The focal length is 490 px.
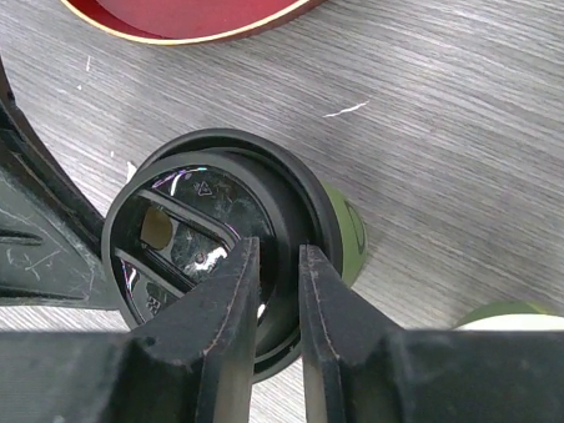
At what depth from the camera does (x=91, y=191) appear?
1.081 feet

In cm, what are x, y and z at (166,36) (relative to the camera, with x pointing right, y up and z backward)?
(-7.3, 11.0, -30.5)

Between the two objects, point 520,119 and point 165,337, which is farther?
point 520,119

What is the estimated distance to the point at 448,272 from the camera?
244 mm

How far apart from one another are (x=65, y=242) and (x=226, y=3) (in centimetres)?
18.8

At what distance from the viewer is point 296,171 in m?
0.16

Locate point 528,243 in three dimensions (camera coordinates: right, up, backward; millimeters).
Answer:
(117, -15, -231)

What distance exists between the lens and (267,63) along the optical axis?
28.3cm

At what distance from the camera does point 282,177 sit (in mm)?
159

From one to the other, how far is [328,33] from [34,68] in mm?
222

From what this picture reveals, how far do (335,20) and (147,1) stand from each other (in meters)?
0.13

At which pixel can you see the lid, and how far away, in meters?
(197, 243), 0.162 meters

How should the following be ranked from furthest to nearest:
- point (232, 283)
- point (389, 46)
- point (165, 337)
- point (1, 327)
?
1. point (1, 327)
2. point (389, 46)
3. point (232, 283)
4. point (165, 337)

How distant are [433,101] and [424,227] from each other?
0.07 meters

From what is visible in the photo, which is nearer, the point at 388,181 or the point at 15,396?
the point at 15,396

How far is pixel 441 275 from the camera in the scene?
0.24 m

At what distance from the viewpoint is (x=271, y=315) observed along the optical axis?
152mm

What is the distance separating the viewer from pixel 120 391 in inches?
1.53
